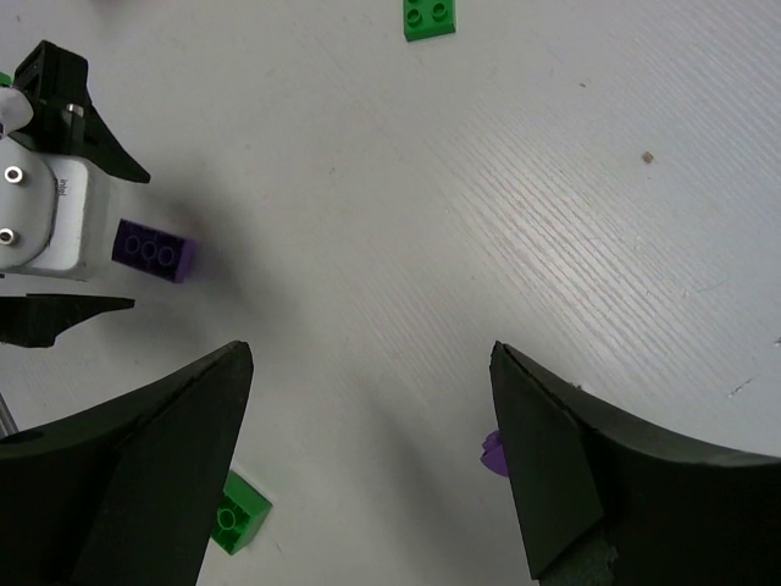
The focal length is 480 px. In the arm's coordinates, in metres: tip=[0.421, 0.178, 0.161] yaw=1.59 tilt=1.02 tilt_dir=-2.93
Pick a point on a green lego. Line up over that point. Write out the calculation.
Green lego: pixel (242, 512)
Going straight down, the gripper lands at: (450, 351)
Offset right in the image ≈ -0.129 m
Offset up in the image ≈ -0.102 m
Image right, in the arm's axes = (cos(yaw), sin(yaw)) = (cos(1.59), sin(1.59)) = (-0.019, 1.000)
Image up, in the arm's axes = (-sin(yaw), cos(yaw)) = (-1.000, -0.019)
Move = offset right · image right + offset up · image up = -0.129 · (-0.019, 1.000) + (-0.102) · (-1.000, -0.019) = (0.104, -0.127) m
Goal = tip + move = (0.421, 0.178) + (0.104, -0.127) = (0.525, 0.051) m
Length of the move = √(0.104² + (-0.127)²) = 0.164 m
Lined up before moving (within 0.02 m)? 0.164 ≥ 0.02, so no
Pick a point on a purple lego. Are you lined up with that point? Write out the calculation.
Purple lego: pixel (159, 253)
Going straight down, the gripper lands at: (450, 351)
Offset right in the image ≈ -0.201 m
Offset up in the image ≈ 0.067 m
Image right, in the arm's axes = (cos(yaw), sin(yaw)) = (cos(1.59), sin(1.59)) = (-0.019, 1.000)
Image up, in the arm's axes = (-sin(yaw), cos(yaw)) = (-1.000, -0.019)
Move = offset right · image right + offset up · image up = -0.201 · (-0.019, 1.000) + 0.067 · (-1.000, -0.019) = (-0.063, -0.202) m
Goal = tip + move = (0.421, 0.178) + (-0.063, -0.202) = (0.358, -0.024) m
Length of the move = √((-0.063)² + (-0.202)²) = 0.212 m
Lined up (within 0.02 m)? 0.212 ≥ 0.02, so no
